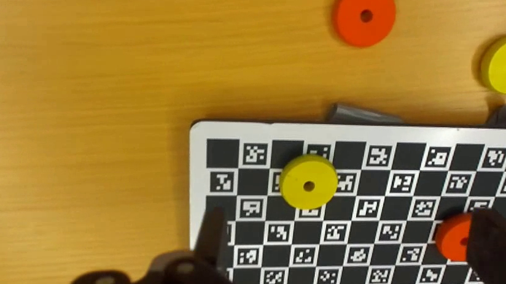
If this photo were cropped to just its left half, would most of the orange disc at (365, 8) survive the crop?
no
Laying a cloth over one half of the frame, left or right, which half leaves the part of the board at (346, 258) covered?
right
